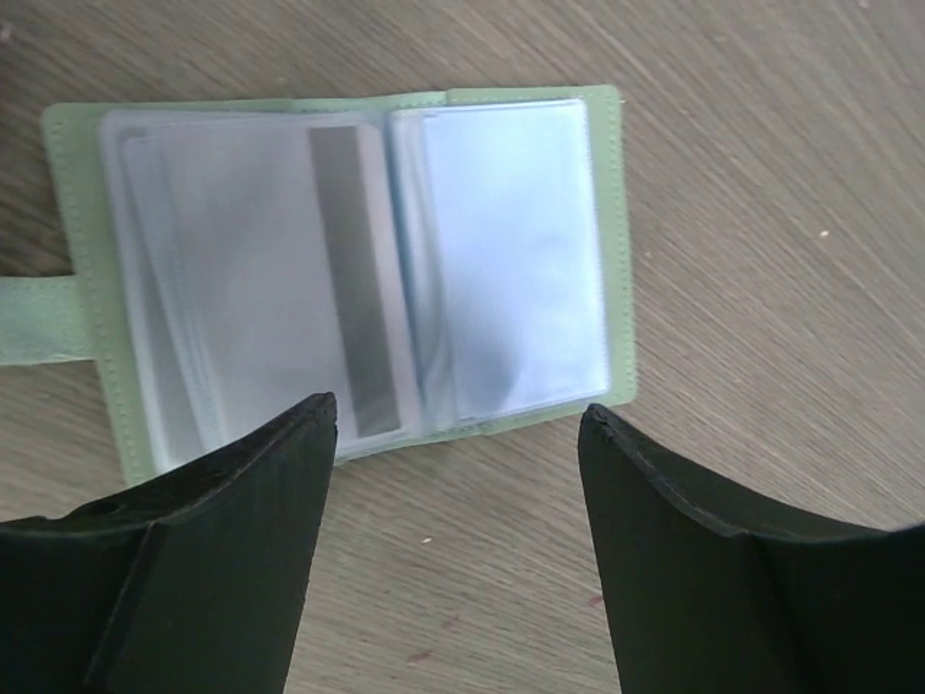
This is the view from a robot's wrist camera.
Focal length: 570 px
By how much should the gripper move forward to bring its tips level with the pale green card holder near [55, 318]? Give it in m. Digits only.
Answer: 0.013
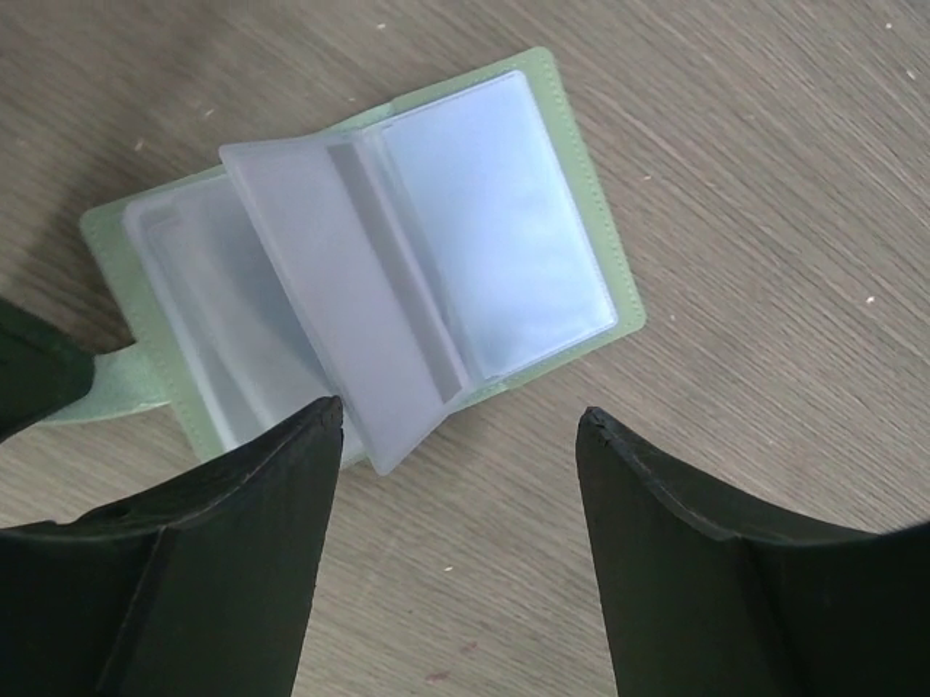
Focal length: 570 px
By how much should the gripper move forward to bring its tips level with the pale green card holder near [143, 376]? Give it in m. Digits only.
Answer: 0.026
